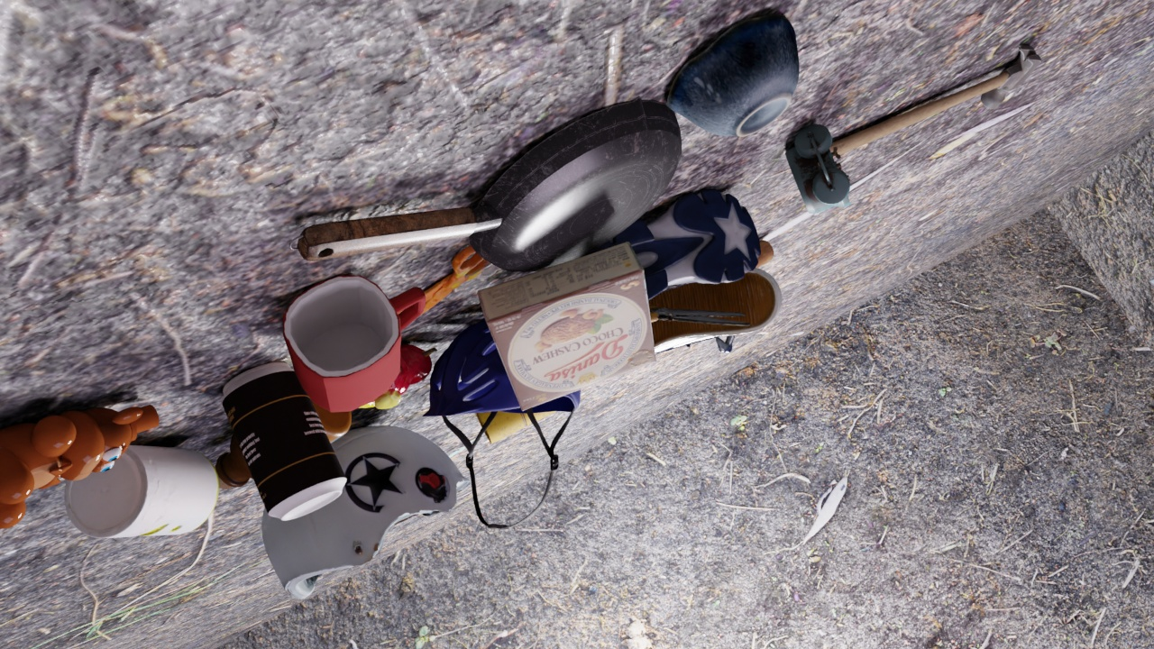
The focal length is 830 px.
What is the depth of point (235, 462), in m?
0.802
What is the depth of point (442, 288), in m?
0.765
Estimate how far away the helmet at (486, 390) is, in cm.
92.5
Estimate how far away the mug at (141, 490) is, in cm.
75.5
